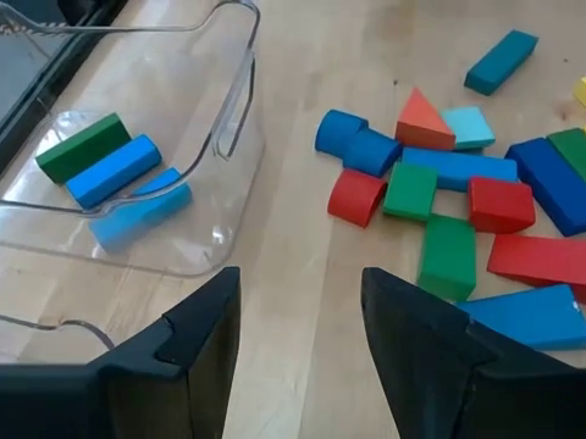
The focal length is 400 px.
How far off is point (104,129) from point (491,237) (inches)?

I get 11.7 inches.

Which of point (374,345) or point (269,359) is the shorter distance from the camera?

Point (374,345) sits closer.

dist point (530,227) to point (66,90) (inches)?

Around 17.0 inches.

distance camera point (104,129)
[inches]

Point (104,129) sits about 12.3 inches away.

What's the range from the camera to point (66,90) (inches)?

Close to 15.6 inches.

From this vantage point, how far off is point (530,227) (inches)?

About 10.4 inches from the camera.

Measure how far point (416,193) and point (269,359) are from each other. [inches]

~5.5 inches

How far from the camera would you say point (491,237) is (inches)?

It's 10.3 inches away.

